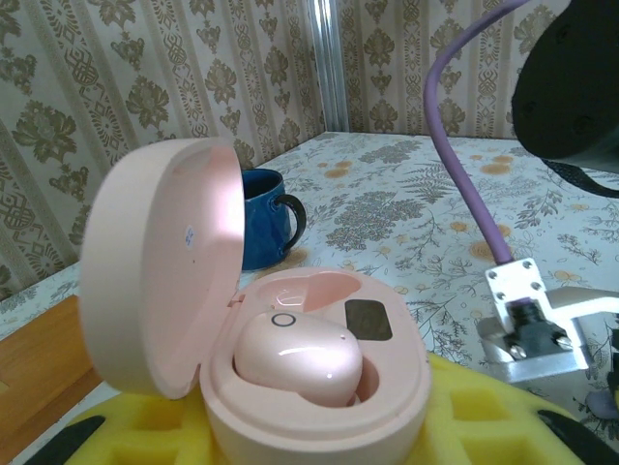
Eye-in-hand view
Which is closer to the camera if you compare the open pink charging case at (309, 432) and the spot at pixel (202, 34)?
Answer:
The open pink charging case at (309, 432) is closest.
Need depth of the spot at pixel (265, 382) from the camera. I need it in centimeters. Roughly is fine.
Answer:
6 cm, roughly.
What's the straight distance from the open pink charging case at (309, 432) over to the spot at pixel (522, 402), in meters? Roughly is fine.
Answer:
Roughly 0.04 m in a straight line.
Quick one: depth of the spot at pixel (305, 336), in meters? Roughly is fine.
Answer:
Estimated at 0.07 m.
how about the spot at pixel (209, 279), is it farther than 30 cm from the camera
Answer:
No
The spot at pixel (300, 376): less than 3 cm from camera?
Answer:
No
